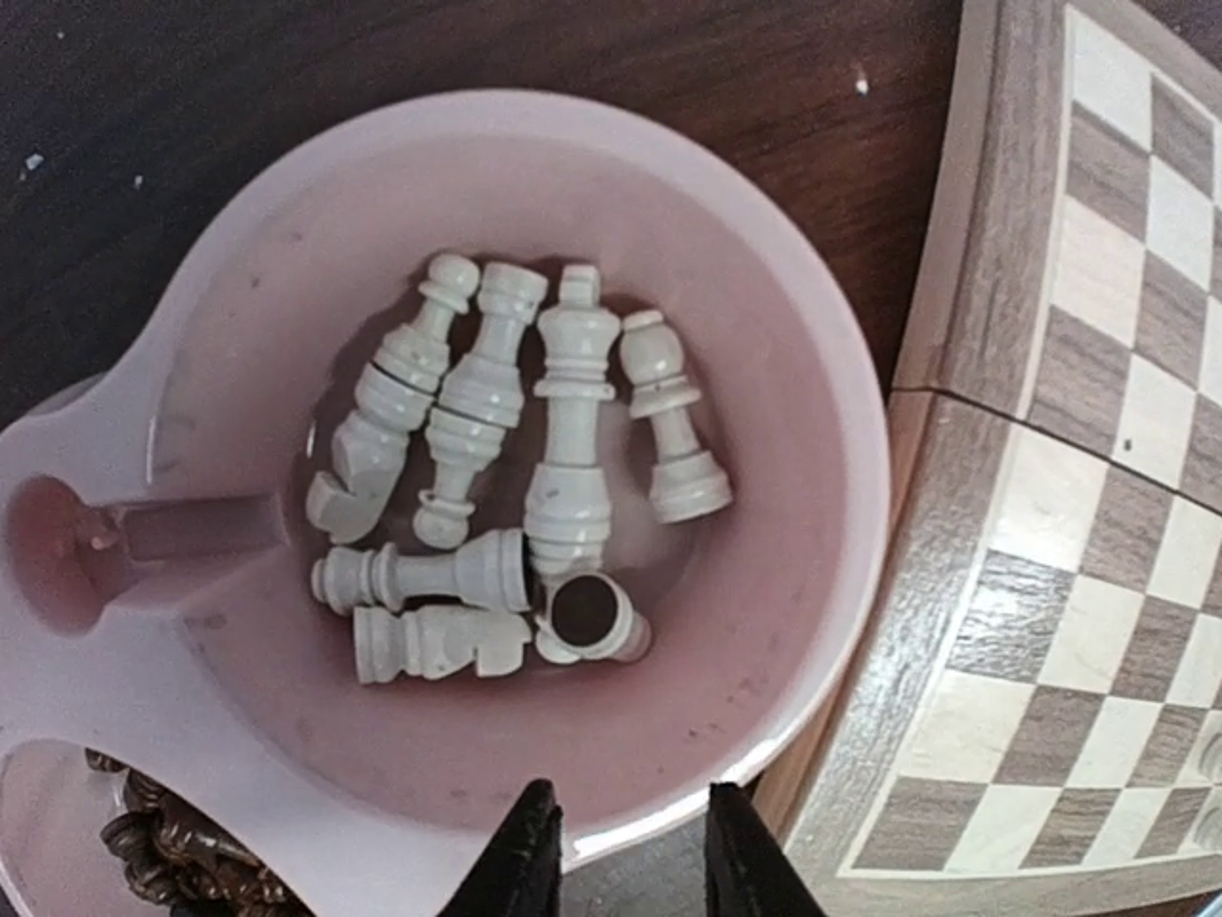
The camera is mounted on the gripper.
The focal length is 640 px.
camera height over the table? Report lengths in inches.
approx. 6 inches
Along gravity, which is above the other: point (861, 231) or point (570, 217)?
point (570, 217)
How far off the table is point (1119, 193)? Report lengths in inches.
approx. 1 inch
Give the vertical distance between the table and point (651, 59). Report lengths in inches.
approx. 0 inches
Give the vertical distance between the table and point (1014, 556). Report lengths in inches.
approx. 1 inch
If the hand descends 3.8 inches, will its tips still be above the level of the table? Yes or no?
no
